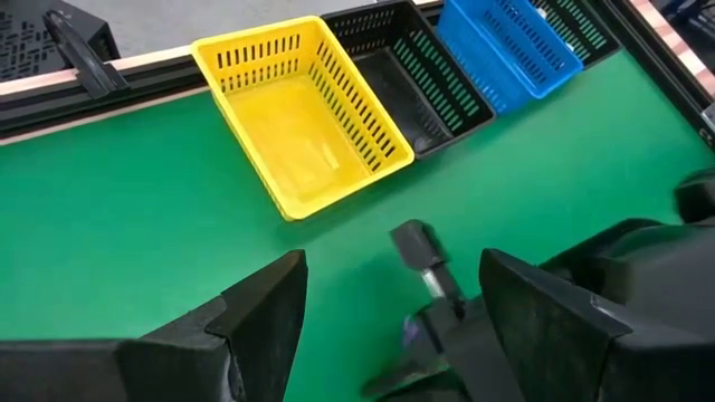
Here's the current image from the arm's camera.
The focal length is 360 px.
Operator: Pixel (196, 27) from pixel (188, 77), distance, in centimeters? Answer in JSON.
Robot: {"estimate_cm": 109}
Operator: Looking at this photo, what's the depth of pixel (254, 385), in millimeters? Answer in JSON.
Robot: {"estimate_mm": 68}
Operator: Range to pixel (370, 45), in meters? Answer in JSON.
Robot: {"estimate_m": 0.37}
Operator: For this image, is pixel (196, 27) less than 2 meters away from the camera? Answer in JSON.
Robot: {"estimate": true}
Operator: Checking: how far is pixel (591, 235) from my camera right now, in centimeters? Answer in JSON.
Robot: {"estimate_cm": 39}
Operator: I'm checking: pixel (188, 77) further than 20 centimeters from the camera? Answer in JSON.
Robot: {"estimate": true}
